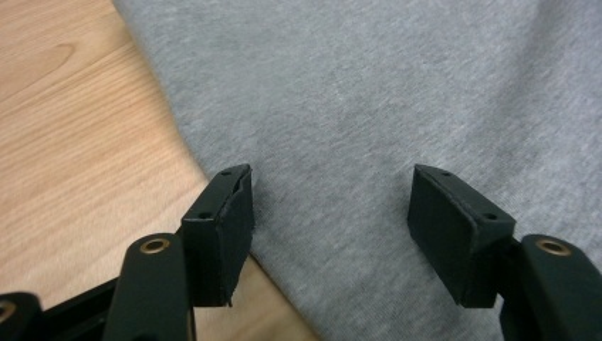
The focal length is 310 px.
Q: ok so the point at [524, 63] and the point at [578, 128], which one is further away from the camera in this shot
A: the point at [524, 63]
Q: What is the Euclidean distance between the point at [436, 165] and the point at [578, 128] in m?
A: 0.054 m
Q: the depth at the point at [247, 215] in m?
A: 0.086 m
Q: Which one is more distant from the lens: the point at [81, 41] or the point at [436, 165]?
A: the point at [81, 41]
